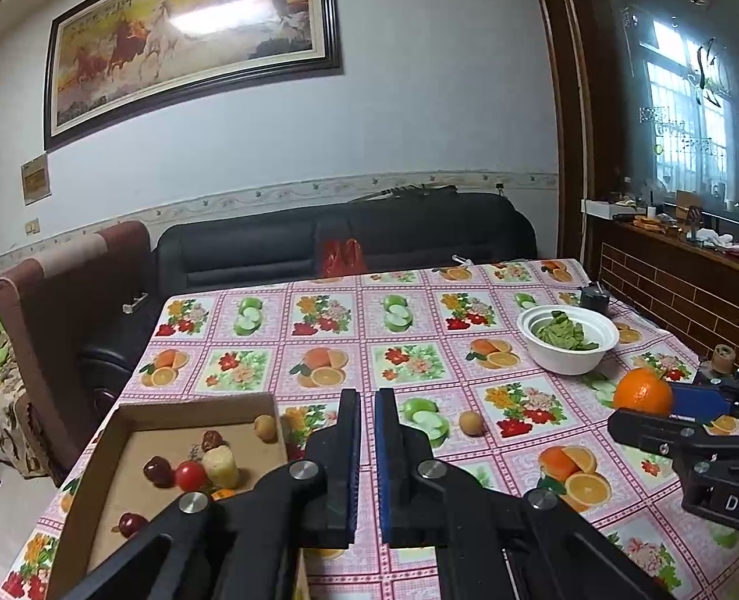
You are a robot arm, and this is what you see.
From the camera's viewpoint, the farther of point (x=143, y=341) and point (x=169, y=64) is point (x=169, y=64).
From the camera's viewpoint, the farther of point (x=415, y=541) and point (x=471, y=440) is point (x=471, y=440).
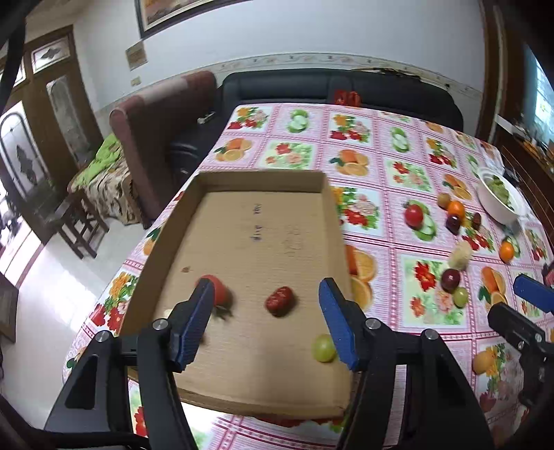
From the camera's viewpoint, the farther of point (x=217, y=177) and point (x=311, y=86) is point (x=311, y=86).
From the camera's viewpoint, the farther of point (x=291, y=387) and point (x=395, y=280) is point (x=395, y=280).
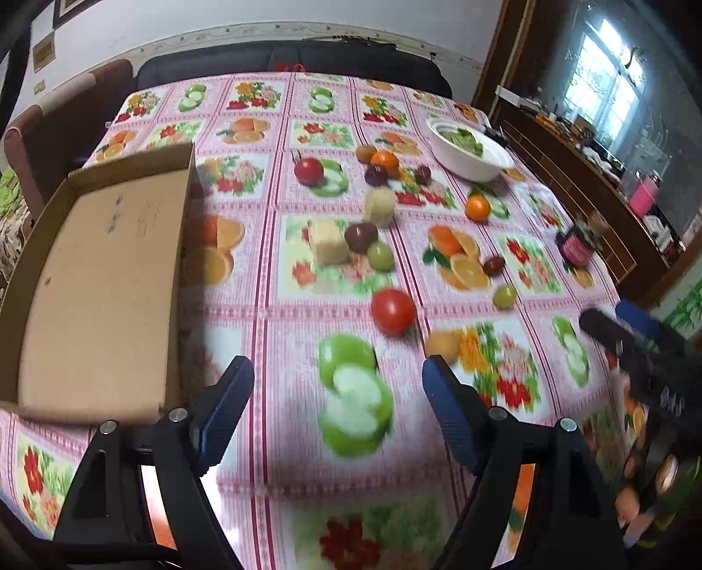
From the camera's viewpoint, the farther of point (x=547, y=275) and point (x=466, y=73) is point (x=466, y=73).
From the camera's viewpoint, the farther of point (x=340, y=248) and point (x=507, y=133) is point (x=507, y=133).
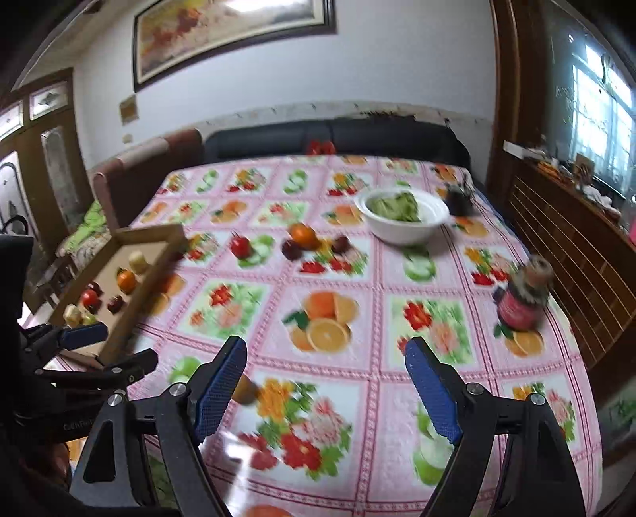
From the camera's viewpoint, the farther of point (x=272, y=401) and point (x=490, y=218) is point (x=490, y=218).
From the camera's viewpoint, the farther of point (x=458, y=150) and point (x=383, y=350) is point (x=458, y=150).
